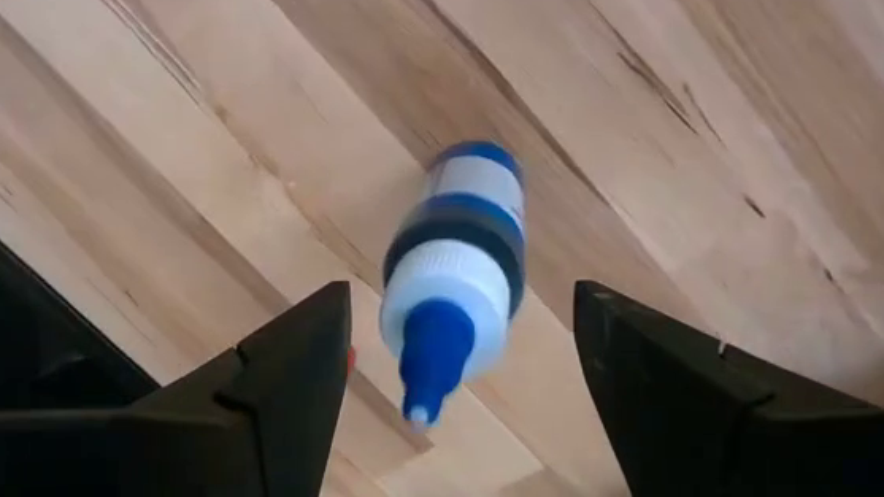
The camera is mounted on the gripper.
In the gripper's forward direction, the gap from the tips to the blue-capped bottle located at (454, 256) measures 0.6 centimetres.
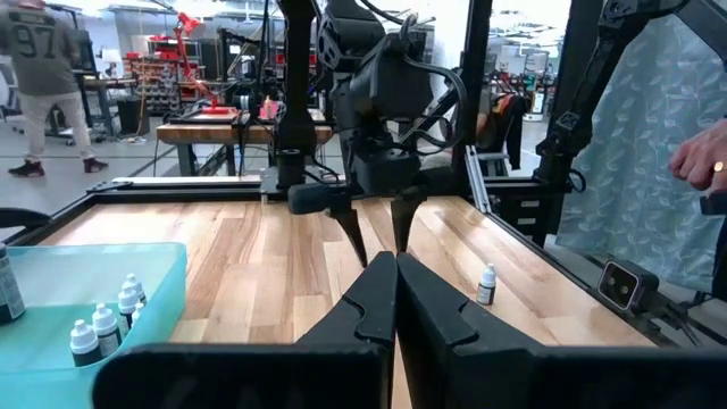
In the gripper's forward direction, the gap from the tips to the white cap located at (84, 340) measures 15.7 centimetres.
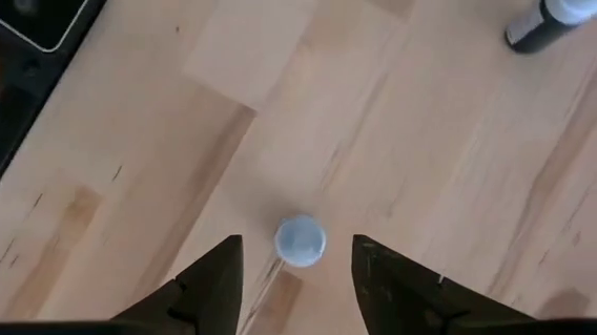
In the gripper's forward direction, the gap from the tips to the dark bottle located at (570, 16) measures 4.6 centimetres.
